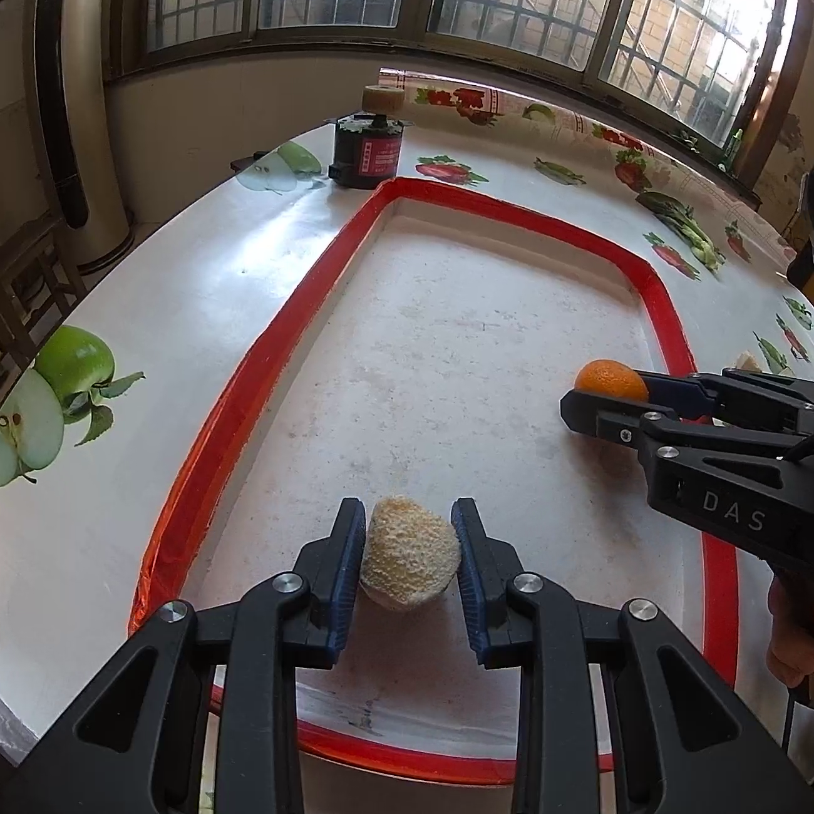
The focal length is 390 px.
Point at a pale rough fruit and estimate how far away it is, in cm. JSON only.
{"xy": [410, 555], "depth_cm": 9.5}
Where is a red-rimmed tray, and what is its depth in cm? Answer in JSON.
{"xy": [275, 351], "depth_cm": 14.2}
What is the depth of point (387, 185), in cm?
22.9
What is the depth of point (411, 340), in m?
0.184
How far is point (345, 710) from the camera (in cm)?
9.3
